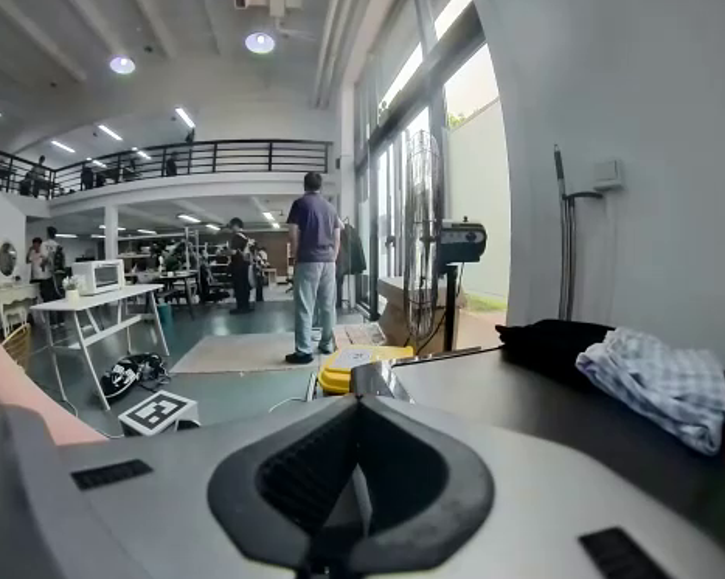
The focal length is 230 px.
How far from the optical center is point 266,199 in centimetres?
524.5

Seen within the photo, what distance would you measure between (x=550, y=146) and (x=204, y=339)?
11.543ft

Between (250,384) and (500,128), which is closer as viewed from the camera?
(500,128)

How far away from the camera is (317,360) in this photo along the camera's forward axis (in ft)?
7.307

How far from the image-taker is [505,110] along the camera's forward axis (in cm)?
71.7

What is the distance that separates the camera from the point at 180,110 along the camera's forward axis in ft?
12.565

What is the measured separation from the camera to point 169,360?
1.959 m

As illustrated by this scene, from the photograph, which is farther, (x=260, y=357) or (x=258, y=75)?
(x=258, y=75)

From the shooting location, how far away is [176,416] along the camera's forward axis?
18.4cm

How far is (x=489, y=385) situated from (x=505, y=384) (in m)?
0.022

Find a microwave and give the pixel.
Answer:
(97, 278)

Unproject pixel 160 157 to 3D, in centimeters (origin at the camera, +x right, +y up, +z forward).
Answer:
(-490.8, 316.8, 412.7)

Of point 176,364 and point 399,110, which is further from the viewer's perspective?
point 399,110

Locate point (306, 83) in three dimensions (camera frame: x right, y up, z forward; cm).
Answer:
(-137.0, 505.9, 450.3)

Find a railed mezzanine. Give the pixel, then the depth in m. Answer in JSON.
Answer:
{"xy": [179, 160], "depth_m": 4.318}

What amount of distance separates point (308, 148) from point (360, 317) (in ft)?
13.742

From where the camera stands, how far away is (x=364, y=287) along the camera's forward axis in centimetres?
447.6

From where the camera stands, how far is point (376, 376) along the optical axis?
28.7 centimetres

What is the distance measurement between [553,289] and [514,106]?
0.711 meters
